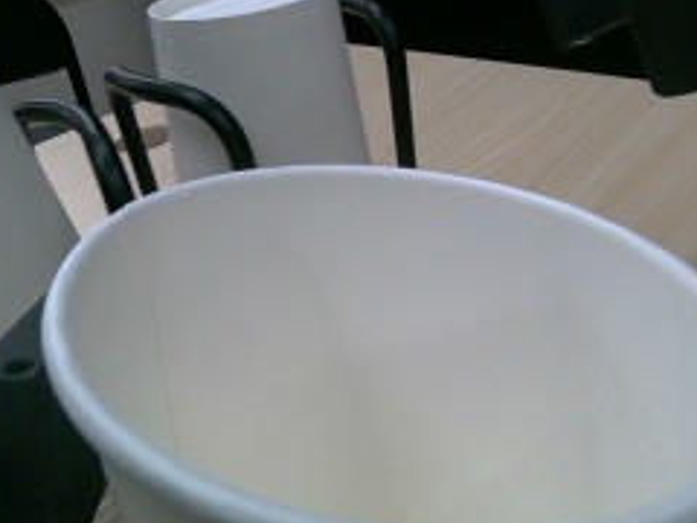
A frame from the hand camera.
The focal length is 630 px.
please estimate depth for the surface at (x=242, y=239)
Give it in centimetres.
That's 9.2 centimetres.
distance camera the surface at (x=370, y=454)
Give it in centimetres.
About 10.5 centimetres from the camera.
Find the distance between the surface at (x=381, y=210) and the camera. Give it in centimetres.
Close to 9.6 centimetres.
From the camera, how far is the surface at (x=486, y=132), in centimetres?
Roughly 42.0 centimetres from the viewpoint.
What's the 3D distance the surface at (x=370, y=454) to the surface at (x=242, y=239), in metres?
About 0.042 metres, straight-line.
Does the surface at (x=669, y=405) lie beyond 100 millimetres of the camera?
No.
